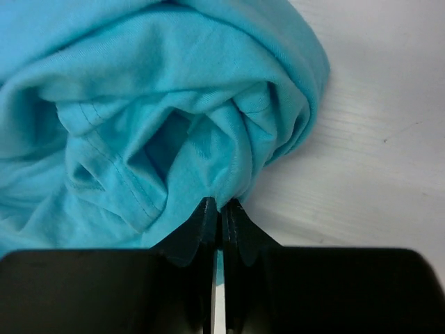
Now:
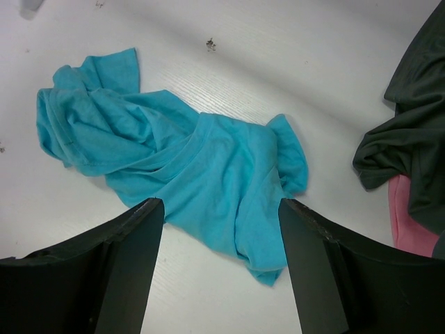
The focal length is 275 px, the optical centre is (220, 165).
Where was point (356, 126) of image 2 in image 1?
out of view
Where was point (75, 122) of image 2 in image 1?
out of view
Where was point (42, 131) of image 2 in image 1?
out of view
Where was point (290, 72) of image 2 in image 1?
out of view
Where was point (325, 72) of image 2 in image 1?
out of view
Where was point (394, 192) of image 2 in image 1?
out of view
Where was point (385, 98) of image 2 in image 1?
out of view
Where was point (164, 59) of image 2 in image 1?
out of view
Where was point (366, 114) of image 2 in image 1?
out of view
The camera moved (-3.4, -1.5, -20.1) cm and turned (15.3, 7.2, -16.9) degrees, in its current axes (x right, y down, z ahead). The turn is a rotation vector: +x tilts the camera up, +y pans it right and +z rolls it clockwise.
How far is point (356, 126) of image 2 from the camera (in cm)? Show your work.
Same point in image 1: out of view, so can't triangulate
Estimated depth ~ 36.5 cm
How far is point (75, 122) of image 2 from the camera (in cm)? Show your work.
Same point in image 1: out of view, so can't triangulate
Estimated depth ~ 33.0 cm
